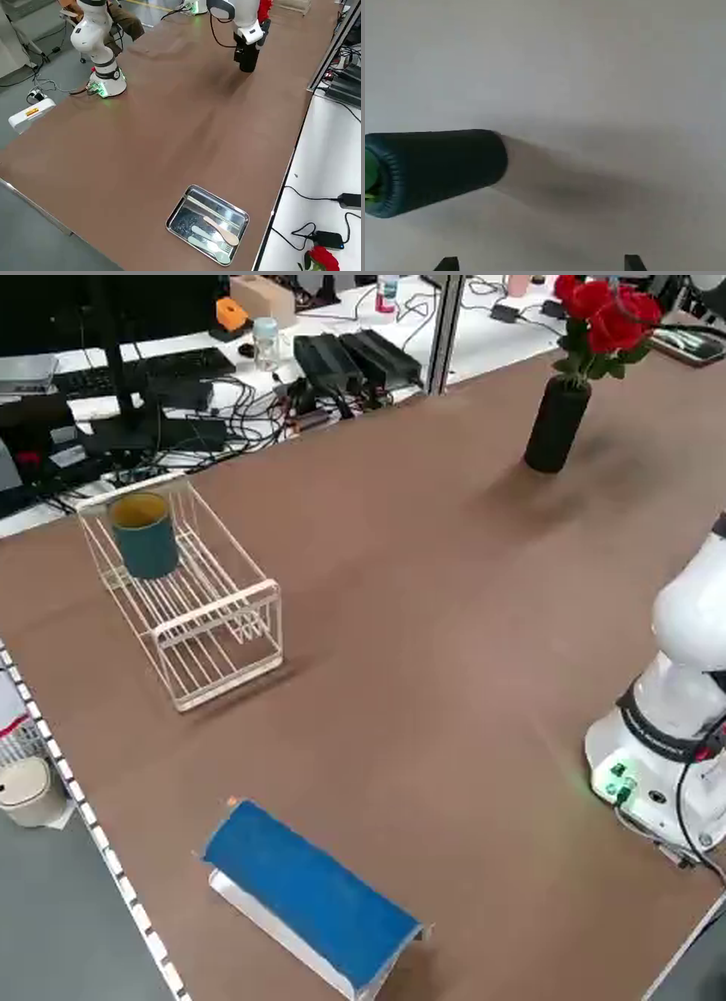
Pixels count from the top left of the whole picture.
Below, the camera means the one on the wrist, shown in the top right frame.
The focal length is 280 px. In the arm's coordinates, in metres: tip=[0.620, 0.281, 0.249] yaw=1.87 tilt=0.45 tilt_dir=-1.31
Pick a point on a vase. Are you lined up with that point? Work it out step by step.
Vase: at (435, 169)
Spot straight below the gripper: (634, 181)
Offset right in the picture ≈ -0.207 m
Offset up in the picture ≈ 0.026 m
Picture right, in the arm's axes = (cos(yaw), sin(yaw)) = (cos(1.87), sin(1.87)) = (-0.295, 0.956)
Picture up, in the arm's axes = (-sin(yaw), cos(yaw)) = (-0.956, -0.295)
Move = offset right * picture right + offset up * picture up = -0.207 * (-0.295, 0.956) + 0.026 * (-0.956, -0.295) = (0.036, -0.206) m
New position = tip + move = (0.620, 0.281) + (0.036, -0.206) = (0.656, 0.075) m
Length of the move = sqrt(0.036^2 + (-0.206)^2) = 0.209 m
Lined up (within 0.02 m)? 0.209 >= 0.02, so no
